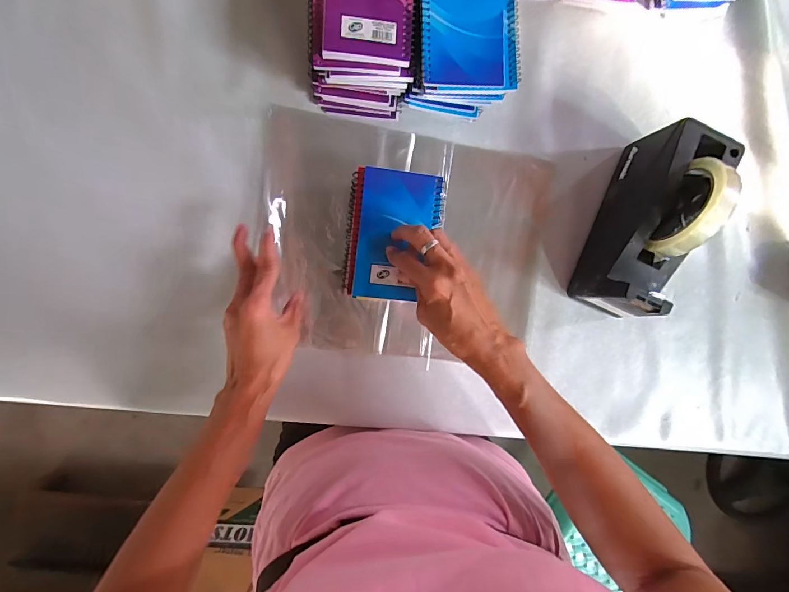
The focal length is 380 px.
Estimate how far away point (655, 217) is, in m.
0.379
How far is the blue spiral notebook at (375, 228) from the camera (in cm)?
38.8
